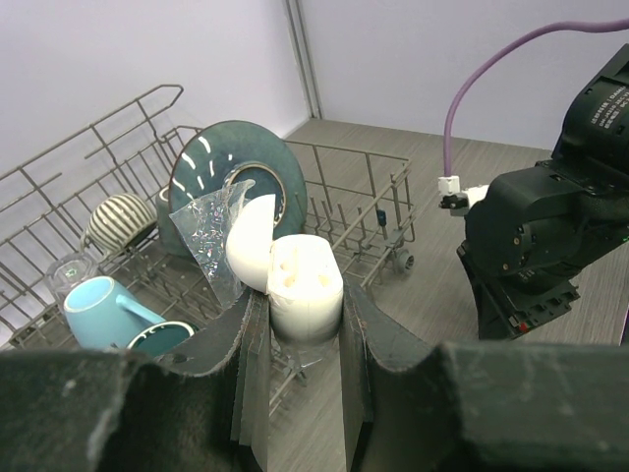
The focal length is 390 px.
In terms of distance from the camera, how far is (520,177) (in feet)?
0.852

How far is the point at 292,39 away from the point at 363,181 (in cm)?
42.5

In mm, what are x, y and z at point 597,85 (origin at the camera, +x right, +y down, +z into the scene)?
(188, -102, 255)

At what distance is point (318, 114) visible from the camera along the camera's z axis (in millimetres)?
1014

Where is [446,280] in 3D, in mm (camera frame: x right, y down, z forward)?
(174, 57, 511)

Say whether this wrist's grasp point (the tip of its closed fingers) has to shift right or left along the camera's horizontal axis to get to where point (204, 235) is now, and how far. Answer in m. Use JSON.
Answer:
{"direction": "left", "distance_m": 0.033}

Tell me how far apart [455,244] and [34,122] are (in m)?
0.639

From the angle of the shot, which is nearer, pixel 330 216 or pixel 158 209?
pixel 158 209

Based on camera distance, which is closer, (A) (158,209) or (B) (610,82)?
(B) (610,82)

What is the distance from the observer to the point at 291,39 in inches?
35.38

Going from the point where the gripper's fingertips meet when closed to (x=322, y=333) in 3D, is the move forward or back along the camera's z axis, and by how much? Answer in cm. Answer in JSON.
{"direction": "back", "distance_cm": 3.1}

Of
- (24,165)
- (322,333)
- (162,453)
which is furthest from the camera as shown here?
(24,165)

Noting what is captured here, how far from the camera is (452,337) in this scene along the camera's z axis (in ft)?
1.465

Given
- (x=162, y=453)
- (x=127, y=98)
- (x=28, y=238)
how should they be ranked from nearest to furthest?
(x=162, y=453) < (x=28, y=238) < (x=127, y=98)

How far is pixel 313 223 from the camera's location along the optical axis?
65.9 centimetres

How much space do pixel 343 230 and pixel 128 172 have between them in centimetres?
39.6

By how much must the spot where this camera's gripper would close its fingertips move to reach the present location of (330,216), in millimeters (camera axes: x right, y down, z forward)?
(29, -54, 513)

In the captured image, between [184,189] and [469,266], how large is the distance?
1.076ft

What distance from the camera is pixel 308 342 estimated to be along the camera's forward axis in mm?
119

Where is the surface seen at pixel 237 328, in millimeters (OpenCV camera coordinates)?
(-18, 21, 90)

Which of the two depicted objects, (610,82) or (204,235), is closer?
(204,235)

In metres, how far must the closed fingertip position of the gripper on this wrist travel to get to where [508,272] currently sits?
0.178

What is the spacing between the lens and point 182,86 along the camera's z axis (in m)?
0.722

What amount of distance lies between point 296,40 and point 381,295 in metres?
0.676

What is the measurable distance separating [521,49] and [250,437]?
0.759 meters

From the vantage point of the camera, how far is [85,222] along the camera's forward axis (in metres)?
0.644

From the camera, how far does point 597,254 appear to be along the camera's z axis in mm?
283
